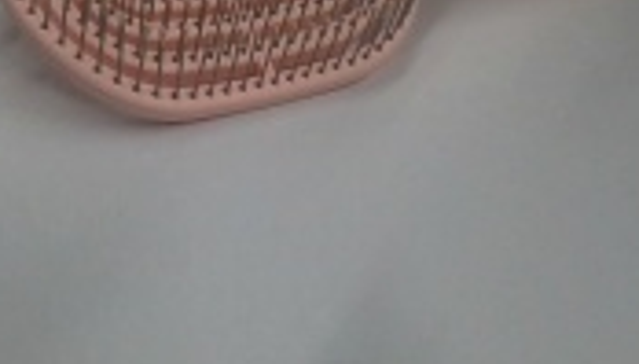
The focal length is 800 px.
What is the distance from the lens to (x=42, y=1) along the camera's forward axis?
0.185 meters

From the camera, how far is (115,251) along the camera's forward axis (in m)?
0.166

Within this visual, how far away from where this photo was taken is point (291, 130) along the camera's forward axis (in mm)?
205

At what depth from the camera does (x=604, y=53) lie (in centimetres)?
26.9

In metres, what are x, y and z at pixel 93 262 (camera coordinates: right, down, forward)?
(-0.048, 0.017, 0.163)

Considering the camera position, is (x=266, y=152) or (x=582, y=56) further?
(x=582, y=56)

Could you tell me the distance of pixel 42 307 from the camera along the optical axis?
153 millimetres

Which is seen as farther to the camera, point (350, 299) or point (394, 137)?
point (394, 137)

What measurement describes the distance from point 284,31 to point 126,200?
0.221 feet

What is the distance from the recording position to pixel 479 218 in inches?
8.01

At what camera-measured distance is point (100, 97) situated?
0.614 ft

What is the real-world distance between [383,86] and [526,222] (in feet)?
0.178

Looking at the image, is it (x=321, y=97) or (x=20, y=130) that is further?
(x=321, y=97)

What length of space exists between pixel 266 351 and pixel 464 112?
0.101 m

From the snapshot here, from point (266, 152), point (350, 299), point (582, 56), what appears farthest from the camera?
point (582, 56)

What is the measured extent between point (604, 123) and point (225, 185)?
12.0cm

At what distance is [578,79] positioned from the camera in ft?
0.838

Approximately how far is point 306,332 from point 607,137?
0.395 ft

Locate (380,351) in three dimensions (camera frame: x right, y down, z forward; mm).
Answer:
(12, 35, 169)

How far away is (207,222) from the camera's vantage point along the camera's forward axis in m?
0.179

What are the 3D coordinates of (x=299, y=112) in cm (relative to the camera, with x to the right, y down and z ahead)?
(-0.6, -1.8, 21.1)

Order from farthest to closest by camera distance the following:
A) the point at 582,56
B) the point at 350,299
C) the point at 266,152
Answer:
the point at 582,56
the point at 266,152
the point at 350,299

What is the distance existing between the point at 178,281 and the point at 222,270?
0.034ft
